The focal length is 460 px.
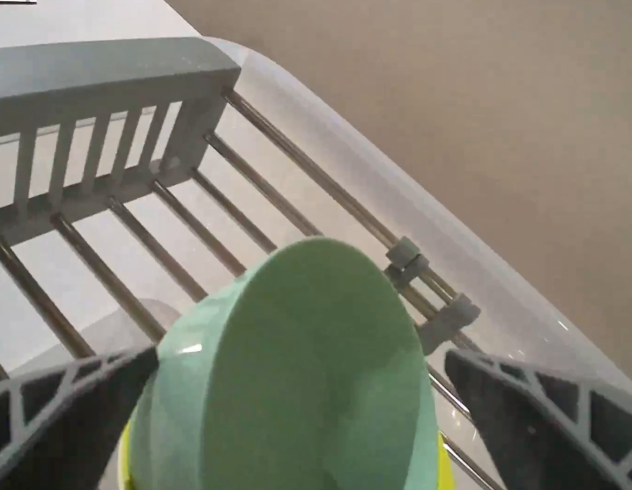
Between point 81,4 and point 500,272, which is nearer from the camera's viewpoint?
point 500,272

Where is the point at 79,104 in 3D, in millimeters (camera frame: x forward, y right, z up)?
(180, -100, 59)

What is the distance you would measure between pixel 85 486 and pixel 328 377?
0.347 ft

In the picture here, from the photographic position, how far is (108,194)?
24.4 centimetres

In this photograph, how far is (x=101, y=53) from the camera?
0.642ft

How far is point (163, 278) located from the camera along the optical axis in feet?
1.391

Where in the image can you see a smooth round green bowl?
(299, 442)

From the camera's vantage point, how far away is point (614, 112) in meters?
0.704

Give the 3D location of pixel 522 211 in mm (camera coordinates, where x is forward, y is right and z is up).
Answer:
(848, 394, 63)

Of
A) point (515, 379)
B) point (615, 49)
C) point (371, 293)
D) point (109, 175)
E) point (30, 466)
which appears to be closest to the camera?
point (30, 466)

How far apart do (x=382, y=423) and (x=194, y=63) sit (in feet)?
0.646

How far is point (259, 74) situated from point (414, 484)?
0.237 metres

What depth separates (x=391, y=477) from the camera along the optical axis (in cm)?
16.2

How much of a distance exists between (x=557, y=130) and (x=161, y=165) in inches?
28.83

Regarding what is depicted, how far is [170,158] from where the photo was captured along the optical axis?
273 millimetres

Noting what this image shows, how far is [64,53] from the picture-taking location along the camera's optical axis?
7.18 inches

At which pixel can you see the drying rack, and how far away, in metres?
(4, 82), 0.153 metres

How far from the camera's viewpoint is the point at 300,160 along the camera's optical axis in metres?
0.256

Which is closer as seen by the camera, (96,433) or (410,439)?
(96,433)
